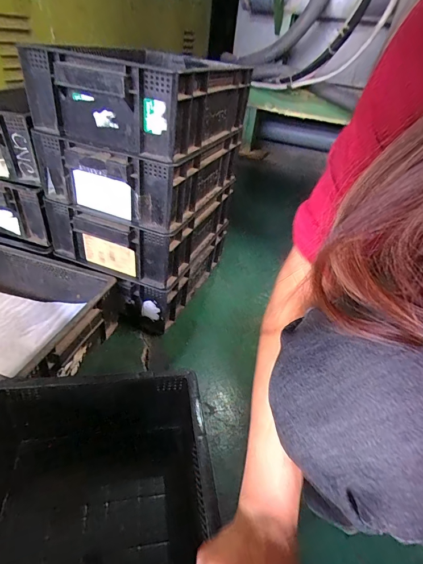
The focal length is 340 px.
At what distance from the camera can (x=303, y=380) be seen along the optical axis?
179mm

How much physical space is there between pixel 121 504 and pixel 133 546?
0.150 ft

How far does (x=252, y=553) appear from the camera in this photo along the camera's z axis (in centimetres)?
25.2

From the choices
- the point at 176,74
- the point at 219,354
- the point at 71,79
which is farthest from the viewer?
the point at 219,354

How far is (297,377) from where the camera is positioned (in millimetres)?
183

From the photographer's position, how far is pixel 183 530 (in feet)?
1.31

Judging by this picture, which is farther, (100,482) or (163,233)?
(163,233)

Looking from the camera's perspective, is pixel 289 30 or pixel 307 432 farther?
pixel 289 30

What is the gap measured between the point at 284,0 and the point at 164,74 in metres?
1.48

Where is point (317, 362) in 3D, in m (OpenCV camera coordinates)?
(0.056, 0.042, 0.177)

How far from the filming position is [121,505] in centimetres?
41.2

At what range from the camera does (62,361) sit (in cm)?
48.6

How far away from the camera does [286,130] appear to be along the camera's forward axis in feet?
6.14

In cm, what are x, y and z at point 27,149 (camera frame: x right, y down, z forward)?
(-30.2, -21.7, 55.2)

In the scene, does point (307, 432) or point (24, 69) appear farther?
point (24, 69)

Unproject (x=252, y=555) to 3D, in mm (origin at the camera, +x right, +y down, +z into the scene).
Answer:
(31, 203, 251)

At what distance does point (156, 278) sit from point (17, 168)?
0.31 meters

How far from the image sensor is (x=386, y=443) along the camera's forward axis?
144 mm

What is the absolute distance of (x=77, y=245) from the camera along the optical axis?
0.60 m

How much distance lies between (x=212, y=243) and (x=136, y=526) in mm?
529

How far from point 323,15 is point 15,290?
155.8 centimetres

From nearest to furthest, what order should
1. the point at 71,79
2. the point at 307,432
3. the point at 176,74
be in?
the point at 307,432 → the point at 176,74 → the point at 71,79

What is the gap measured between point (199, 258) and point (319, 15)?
1313mm
